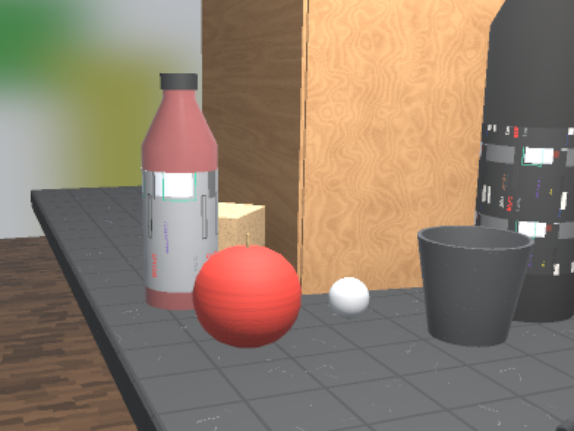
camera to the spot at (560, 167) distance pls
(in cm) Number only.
56.9
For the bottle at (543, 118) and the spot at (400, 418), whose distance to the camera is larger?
bottle at (543, 118)
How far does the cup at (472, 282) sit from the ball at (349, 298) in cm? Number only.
10.2
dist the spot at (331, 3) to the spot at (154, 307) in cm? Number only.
29.0
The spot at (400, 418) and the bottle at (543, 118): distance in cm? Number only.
27.2
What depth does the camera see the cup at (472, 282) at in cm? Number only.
51.8
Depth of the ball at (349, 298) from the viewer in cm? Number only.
57.6
